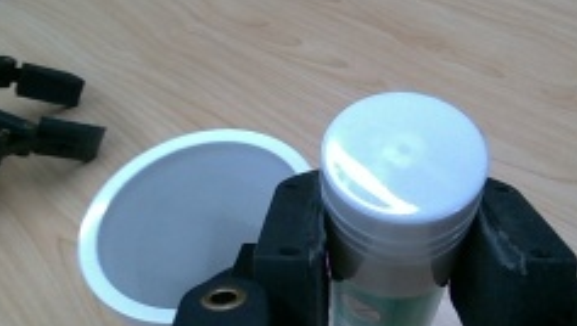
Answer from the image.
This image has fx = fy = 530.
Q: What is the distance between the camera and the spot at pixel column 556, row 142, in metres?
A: 0.313 metres
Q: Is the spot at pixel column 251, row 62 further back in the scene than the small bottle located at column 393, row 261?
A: yes
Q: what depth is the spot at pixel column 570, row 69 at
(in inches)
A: 14.1 inches
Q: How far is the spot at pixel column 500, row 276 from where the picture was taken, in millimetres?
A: 76 millimetres
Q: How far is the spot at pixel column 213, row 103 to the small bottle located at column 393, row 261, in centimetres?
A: 32.1 centimetres
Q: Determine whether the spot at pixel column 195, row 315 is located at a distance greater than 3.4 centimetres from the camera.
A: yes
